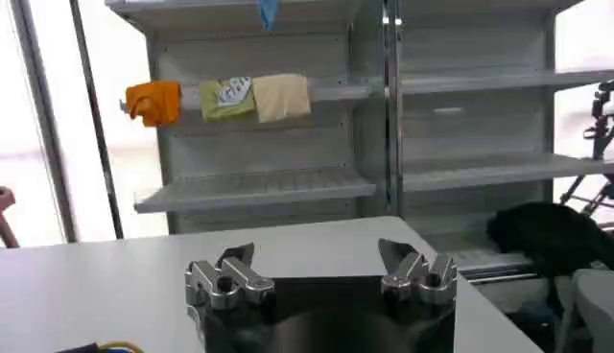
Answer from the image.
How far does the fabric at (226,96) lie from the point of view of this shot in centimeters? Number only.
111.2
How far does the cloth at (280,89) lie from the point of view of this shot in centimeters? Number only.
112.2
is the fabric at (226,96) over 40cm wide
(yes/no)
no
